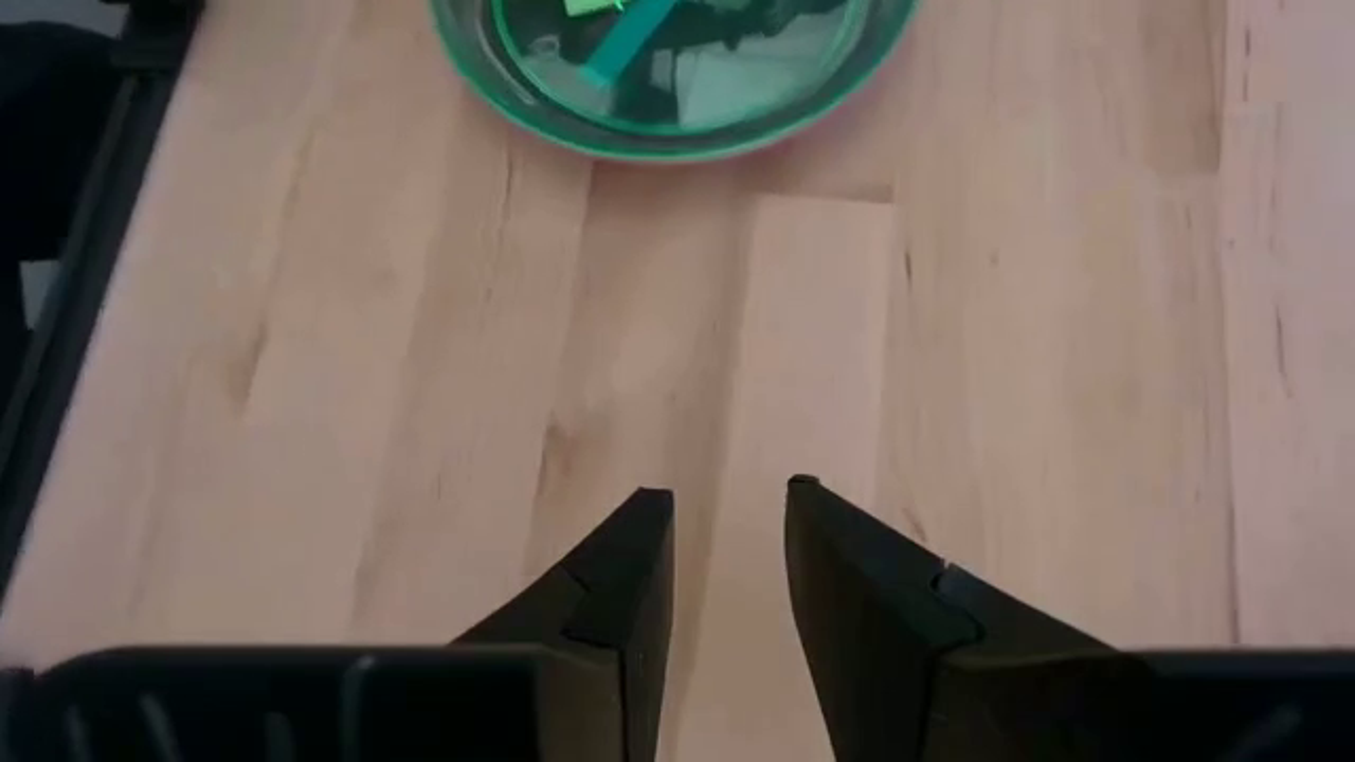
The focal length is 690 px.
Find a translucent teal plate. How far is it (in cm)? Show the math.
Location: (642, 81)
Edges: (471, 81), (862, 81)
Span in the image = 862 - 471 = 391 px
Real span ≈ 11.4 cm
Depth = focal length · real span / span in the image = 690 · 11.4 / 391 = 20.1 cm
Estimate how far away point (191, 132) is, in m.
0.220
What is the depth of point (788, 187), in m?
0.203
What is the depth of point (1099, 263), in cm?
19.1
